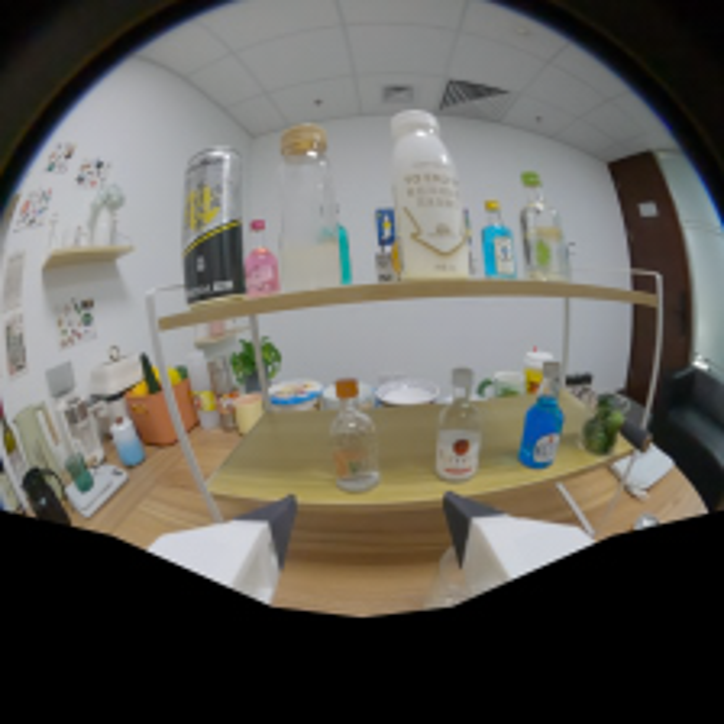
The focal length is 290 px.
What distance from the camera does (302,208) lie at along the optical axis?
0.582ft

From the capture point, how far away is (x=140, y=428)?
0.578 metres

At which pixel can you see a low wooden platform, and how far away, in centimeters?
(405, 434), 32.0 centimeters

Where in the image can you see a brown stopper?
(347,389)

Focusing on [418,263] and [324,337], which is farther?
[324,337]

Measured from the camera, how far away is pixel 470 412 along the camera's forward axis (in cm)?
21.4

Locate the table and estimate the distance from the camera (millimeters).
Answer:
(360, 531), 357 millimeters

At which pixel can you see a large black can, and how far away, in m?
(211,227), 0.177 m

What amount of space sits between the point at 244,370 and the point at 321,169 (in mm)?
1299

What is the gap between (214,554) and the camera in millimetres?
63

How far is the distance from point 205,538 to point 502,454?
0.885 ft

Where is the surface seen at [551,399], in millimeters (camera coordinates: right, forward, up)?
(168, 209, -31)

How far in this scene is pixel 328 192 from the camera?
18.3 centimetres

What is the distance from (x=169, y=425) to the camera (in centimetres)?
59.5

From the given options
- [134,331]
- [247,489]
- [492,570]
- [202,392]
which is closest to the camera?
[492,570]

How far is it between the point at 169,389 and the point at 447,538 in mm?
378

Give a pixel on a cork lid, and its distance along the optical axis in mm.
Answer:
(302,140), 164 mm

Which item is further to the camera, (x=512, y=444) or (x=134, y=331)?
(x=134, y=331)

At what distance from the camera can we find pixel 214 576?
0.051 meters

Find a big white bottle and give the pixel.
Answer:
(428, 195)

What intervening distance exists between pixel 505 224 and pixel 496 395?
1.742 meters

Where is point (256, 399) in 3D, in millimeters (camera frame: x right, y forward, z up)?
(-270, 687, -90)

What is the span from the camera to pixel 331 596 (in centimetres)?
24.6
